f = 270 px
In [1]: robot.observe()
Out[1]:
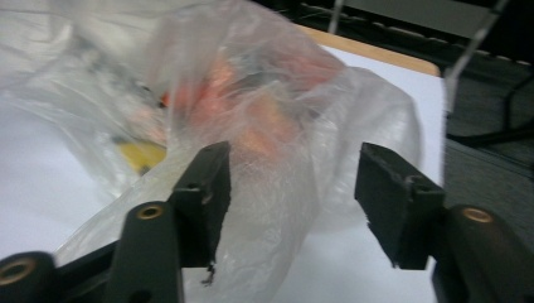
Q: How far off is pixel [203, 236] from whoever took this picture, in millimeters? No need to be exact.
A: Close to 74 mm.
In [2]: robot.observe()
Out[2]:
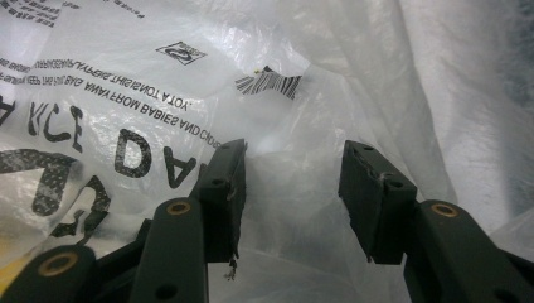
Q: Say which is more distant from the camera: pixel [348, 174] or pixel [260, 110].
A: Pixel [260, 110], by depth.
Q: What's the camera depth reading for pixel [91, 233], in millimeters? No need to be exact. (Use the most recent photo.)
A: The depth is 109 mm.
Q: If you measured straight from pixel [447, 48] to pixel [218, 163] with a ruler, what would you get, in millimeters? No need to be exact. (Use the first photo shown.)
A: My estimate is 2231 mm.
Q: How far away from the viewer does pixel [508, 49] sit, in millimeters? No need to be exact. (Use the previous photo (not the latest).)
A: Estimated at 1749 mm.
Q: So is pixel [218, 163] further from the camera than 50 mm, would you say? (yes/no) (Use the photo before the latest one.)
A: yes
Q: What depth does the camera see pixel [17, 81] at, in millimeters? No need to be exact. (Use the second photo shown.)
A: The depth is 141 mm.
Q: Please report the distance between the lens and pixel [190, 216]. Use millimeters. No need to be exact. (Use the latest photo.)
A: Approximately 66 mm.
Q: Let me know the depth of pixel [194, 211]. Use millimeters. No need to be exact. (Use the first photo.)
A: About 71 mm.
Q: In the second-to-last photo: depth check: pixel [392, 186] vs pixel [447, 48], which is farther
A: Pixel [447, 48], I'd say.
